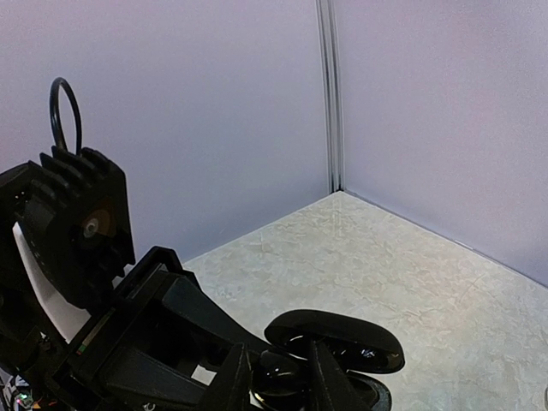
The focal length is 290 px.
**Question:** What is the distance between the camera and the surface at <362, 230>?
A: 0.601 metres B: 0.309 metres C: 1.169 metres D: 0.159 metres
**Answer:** A: 0.601 metres

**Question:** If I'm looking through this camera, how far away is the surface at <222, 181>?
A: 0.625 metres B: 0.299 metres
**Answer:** A: 0.625 metres

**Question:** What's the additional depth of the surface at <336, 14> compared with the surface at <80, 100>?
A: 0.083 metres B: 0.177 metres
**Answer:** B: 0.177 metres

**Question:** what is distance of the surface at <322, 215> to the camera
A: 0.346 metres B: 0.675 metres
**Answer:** B: 0.675 metres

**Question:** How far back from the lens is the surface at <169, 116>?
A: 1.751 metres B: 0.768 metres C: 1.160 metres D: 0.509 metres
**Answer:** D: 0.509 metres

